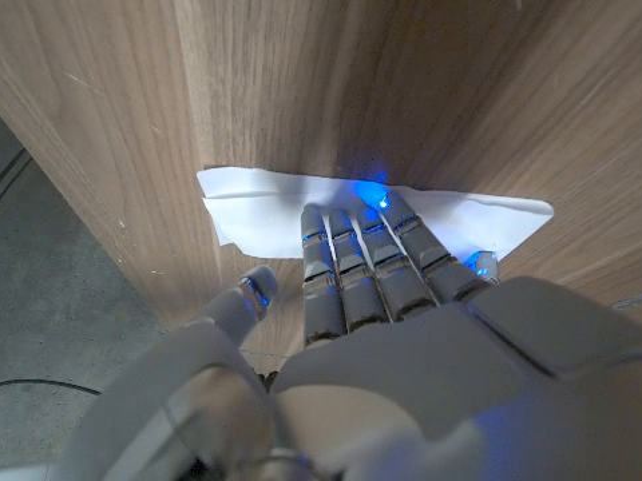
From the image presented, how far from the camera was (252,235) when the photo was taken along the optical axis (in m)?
0.19

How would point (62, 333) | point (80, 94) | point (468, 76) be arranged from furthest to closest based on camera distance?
point (62, 333)
point (80, 94)
point (468, 76)

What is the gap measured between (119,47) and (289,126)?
69mm

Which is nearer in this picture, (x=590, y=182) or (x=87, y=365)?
(x=590, y=182)

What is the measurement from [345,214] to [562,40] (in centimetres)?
9.9

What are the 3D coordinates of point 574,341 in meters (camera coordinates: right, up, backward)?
(0.046, -0.017, -0.055)

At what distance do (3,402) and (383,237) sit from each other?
2.608 feet

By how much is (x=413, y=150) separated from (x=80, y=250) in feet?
2.46

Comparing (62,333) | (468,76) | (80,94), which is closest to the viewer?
(468,76)

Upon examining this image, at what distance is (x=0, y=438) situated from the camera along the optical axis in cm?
52.3

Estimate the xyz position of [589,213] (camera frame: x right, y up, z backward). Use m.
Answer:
(0.135, 0.012, -0.155)

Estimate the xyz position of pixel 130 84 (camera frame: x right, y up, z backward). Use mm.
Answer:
(-81, 60, -125)

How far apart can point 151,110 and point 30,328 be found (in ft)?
2.31

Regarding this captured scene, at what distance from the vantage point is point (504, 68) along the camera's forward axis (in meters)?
0.11

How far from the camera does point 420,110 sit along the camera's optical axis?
121 millimetres

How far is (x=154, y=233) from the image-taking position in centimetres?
21.1

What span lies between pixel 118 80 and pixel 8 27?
1.50 inches

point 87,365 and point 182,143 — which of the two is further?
point 87,365

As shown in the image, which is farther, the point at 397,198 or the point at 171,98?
the point at 397,198

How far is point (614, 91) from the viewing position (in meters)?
0.11

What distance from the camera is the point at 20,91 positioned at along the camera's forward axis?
0.13 metres

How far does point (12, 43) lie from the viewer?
116 millimetres

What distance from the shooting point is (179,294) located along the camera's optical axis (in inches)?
11.53
